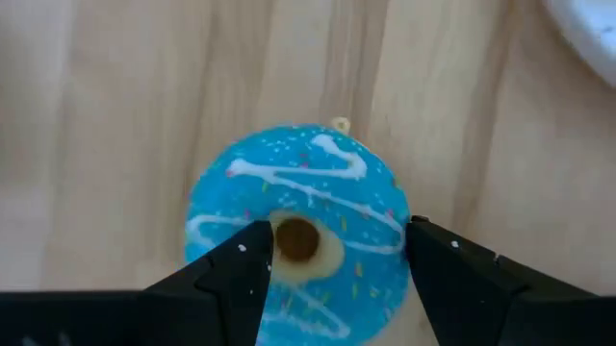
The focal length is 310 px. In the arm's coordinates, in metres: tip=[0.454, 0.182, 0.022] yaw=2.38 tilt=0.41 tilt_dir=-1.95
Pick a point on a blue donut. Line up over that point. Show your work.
Blue donut: at (300, 169)
Going straight down, the gripper lands at: (339, 227)
Gap right in the image ≈ -0.012 m
Gap up in the image ≈ 0.019 m
Image right, in the arm's axes = (cos(yaw), sin(yaw)) = (cos(2.38), sin(2.38)) = (-0.724, 0.690)
Image up, in the arm's axes = (-sin(yaw), cos(yaw)) = (-0.690, -0.724)
Move = gap right × image right + gap up × image up = -0.012 × (-0.724, 0.690) + 0.019 × (-0.690, -0.724) = (-0.004, -0.022) m
Target = tip + move = (0.454, 0.182) + (-0.004, -0.022) = (0.450, 0.160) m
Length of the move = √((-0.004)² + (-0.022)²) = 0.022 m
Lined up before the move (within 0.02 m)? 0.022 ≥ 0.02, so no
